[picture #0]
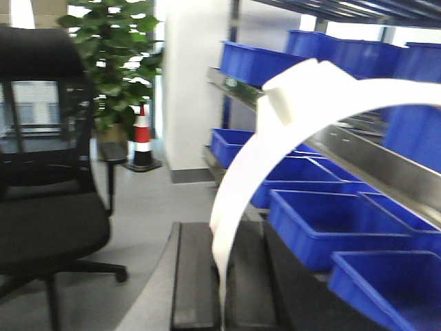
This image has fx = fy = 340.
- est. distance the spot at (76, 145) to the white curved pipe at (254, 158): 160 cm.
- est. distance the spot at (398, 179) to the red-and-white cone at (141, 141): 222 cm.
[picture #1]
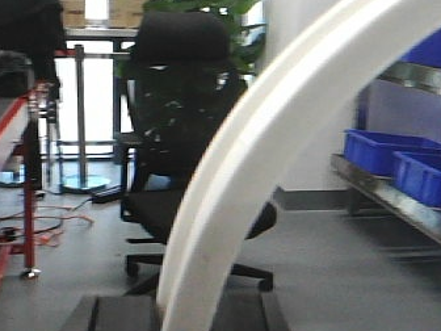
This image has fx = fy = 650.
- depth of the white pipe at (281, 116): 9 cm.
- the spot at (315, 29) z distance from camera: 10 cm.
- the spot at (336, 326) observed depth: 233 cm.
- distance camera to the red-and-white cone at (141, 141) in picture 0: 271 cm.
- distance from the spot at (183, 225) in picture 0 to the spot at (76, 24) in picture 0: 242 cm.
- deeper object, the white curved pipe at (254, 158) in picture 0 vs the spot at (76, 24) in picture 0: The spot at (76, 24) in picture 0.
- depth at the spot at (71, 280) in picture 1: 258 cm.
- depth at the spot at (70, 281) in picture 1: 257 cm.
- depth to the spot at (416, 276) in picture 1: 276 cm.
